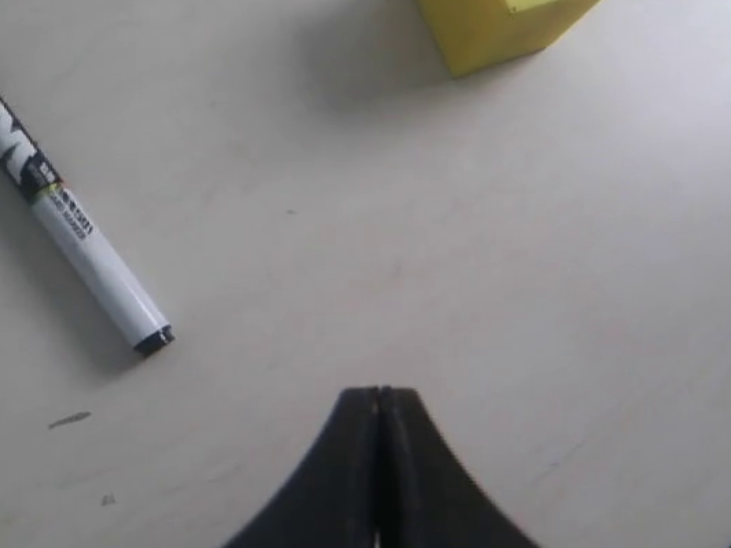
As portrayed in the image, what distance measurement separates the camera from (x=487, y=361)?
0.299 metres

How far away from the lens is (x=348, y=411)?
0.105 m

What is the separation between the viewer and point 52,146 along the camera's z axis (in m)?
0.265

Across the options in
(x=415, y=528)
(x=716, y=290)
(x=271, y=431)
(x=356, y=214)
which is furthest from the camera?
(x=716, y=290)

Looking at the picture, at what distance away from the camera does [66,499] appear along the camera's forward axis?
24.7cm

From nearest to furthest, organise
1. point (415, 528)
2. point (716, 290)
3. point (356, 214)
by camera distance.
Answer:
point (415, 528)
point (356, 214)
point (716, 290)

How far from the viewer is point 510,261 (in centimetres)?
31.1

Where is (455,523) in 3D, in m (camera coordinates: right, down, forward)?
(0.010, 0.028, 0.077)

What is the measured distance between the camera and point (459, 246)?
30.5 centimetres

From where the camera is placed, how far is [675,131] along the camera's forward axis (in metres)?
0.349

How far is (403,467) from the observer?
0.089 m

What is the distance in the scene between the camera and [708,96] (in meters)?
0.359

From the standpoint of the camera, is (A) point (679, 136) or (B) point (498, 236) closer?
(B) point (498, 236)

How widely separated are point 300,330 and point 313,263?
0.095 ft

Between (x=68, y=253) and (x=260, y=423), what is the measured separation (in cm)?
9.6

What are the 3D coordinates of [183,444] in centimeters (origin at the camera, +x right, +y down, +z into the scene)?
(-6.9, 6.4, 26.0)

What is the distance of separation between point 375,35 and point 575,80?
0.344ft

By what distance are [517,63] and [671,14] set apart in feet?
0.336

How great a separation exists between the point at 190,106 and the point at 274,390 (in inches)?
4.82

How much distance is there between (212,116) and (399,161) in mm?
83

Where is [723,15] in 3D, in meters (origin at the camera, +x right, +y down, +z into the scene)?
(0.198, -0.143, 0.372)

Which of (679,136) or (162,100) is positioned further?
(679,136)

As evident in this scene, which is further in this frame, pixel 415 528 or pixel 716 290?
pixel 716 290
